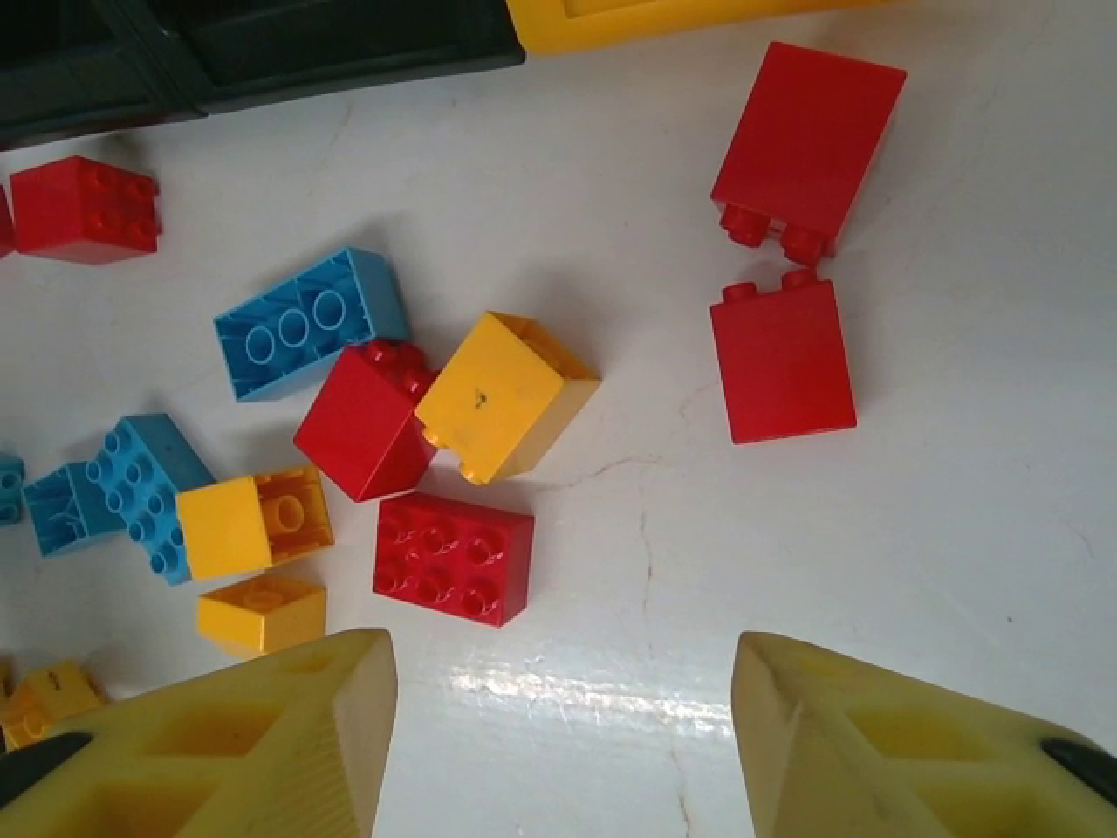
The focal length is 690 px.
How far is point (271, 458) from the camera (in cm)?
26.5
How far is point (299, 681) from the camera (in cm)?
7.5
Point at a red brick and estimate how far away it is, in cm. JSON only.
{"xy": [454, 556], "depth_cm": 21.4}
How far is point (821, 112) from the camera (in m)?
0.16
